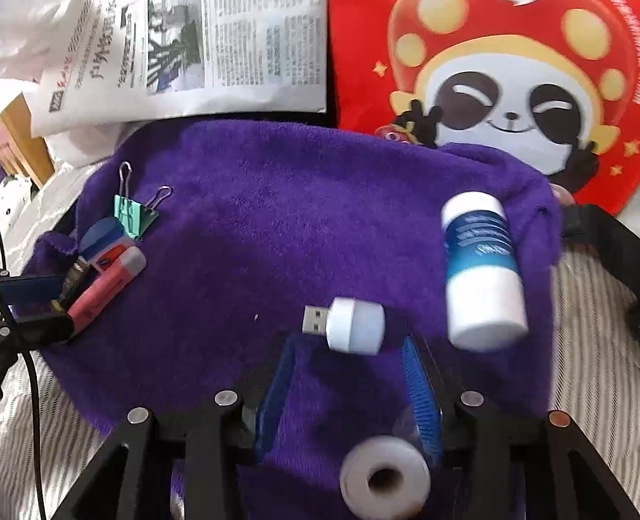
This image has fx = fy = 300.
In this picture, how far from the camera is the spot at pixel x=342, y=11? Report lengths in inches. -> 5.2 in
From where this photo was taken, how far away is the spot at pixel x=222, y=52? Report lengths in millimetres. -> 171 mm
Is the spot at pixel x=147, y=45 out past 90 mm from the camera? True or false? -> True
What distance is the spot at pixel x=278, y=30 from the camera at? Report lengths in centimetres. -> 15.2 cm
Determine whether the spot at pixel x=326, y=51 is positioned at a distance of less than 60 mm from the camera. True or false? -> False
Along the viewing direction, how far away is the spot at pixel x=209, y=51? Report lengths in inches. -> 6.8 in
